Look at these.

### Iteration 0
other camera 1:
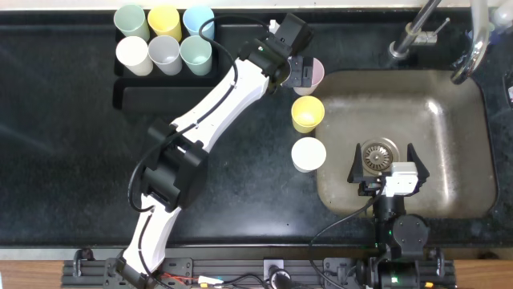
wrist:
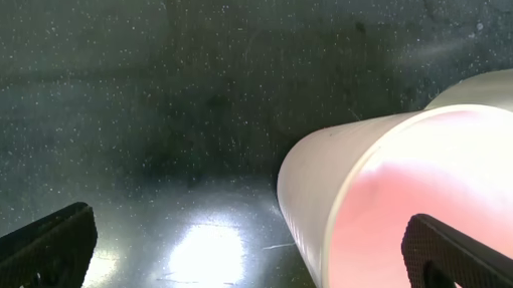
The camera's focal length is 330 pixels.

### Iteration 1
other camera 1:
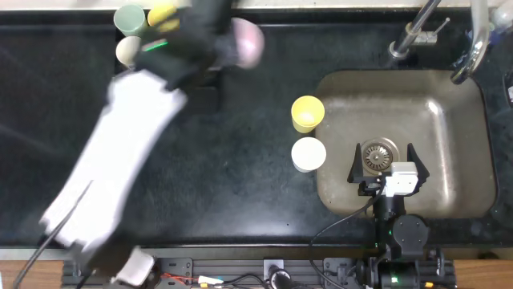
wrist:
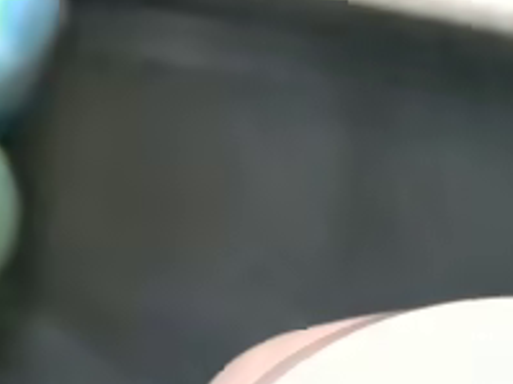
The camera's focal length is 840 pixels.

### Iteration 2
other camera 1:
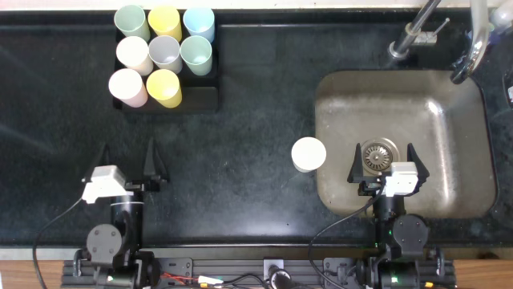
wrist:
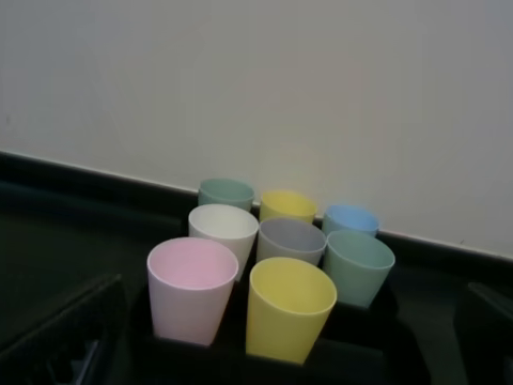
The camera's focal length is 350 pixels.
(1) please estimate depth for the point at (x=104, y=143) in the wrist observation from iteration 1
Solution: 40.6 centimetres.
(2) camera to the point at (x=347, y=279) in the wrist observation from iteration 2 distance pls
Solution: 37.2 centimetres.
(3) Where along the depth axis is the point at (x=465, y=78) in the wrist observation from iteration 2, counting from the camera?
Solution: 47.1 centimetres.
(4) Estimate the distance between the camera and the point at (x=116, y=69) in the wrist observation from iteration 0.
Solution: 14.5 centimetres.
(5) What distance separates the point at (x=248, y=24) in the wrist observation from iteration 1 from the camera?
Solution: 44.8 centimetres.
